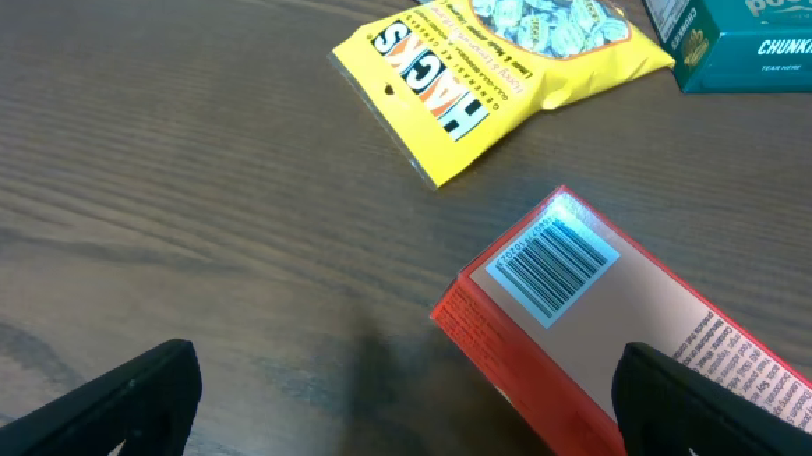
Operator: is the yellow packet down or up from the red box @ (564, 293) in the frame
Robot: Up.
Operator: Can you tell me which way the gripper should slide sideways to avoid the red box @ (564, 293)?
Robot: Left.
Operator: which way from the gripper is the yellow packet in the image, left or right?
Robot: Right.
